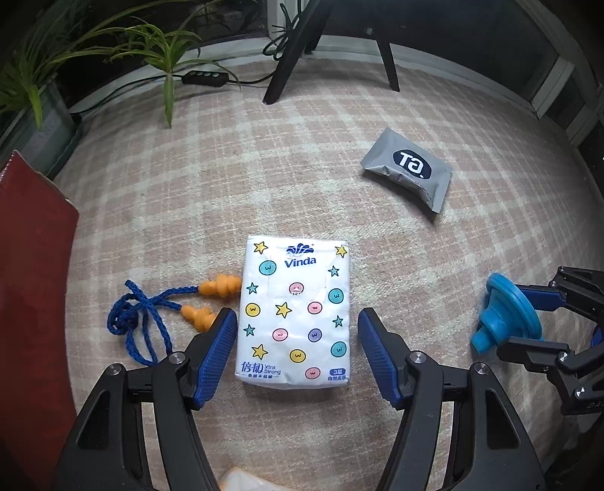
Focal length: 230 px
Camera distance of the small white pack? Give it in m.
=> 0.101
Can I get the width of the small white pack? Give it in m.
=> 0.051
